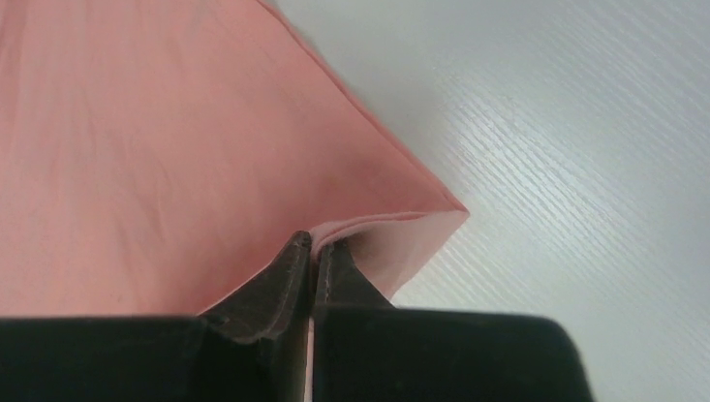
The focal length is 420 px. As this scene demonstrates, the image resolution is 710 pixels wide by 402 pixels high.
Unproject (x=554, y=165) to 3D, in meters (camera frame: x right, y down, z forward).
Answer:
(0.099, -0.018, 0.211)

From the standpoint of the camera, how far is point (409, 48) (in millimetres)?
212

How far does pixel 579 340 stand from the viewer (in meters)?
0.224

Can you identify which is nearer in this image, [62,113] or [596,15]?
[596,15]

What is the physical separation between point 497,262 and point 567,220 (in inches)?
1.58

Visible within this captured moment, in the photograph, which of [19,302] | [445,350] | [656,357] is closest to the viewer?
[445,350]

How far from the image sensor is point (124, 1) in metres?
0.232

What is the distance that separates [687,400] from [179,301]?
0.283m

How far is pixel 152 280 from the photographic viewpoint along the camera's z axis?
25.9 centimetres

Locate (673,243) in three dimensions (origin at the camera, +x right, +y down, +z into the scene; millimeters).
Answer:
(154, 21, 210)

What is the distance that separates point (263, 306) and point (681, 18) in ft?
0.733

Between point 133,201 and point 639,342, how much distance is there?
0.965ft

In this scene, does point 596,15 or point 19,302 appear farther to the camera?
point 19,302

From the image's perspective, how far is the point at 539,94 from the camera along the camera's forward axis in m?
0.207

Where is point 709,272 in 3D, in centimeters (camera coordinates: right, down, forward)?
(17.0, 3.4, 20.9)

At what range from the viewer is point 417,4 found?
208 millimetres

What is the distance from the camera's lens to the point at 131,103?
0.792 feet

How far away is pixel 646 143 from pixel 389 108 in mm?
123

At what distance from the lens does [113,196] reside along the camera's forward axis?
25.3 centimetres

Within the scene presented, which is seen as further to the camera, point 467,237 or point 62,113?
point 62,113

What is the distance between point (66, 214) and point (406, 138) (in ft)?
0.741

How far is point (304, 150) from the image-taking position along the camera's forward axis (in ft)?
0.752

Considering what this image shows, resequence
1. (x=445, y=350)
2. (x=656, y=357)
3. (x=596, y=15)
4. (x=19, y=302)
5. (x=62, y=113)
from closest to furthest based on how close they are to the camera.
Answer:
(x=445, y=350) → (x=596, y=15) → (x=656, y=357) → (x=62, y=113) → (x=19, y=302)
